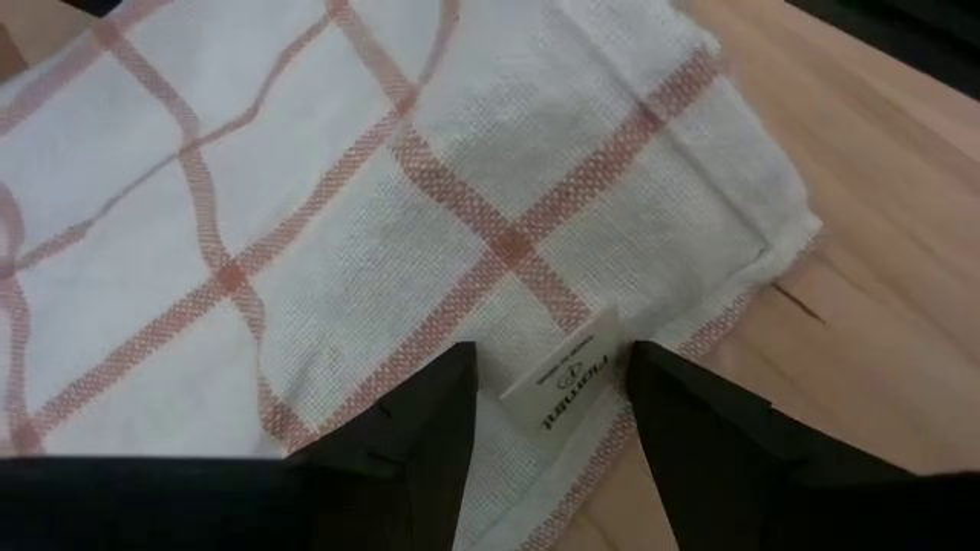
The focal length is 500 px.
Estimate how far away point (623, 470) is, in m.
0.106
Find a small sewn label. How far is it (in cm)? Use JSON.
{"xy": [548, 398], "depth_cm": 10.6}
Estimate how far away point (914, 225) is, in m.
0.107
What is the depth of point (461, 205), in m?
0.109
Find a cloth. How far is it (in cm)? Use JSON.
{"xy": [230, 146], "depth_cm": 15.1}
